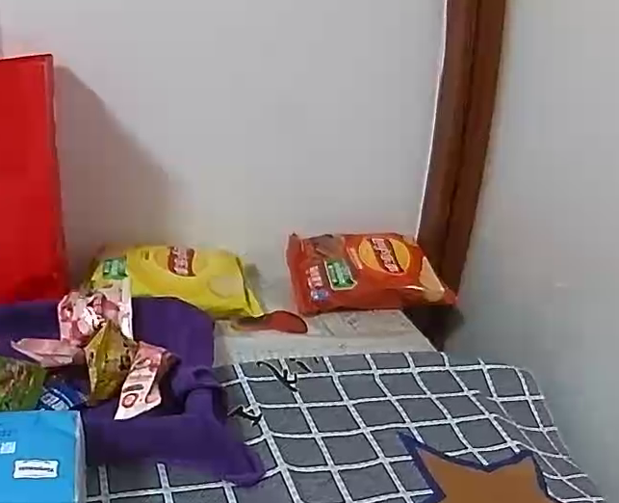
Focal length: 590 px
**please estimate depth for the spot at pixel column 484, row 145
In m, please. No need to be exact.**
The camera is 0.72 meters from the spot at pixel column 484, row 145.

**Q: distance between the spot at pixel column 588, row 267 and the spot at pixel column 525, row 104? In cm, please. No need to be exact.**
Looks like 20 centimeters.

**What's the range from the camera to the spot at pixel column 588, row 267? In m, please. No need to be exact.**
It's about 0.56 meters away.

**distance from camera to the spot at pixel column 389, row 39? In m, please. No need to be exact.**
It's roughly 0.69 meters from the lens.

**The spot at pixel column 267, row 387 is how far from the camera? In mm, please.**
That's 499 millimeters.

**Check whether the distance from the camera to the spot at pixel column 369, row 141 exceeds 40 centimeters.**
yes

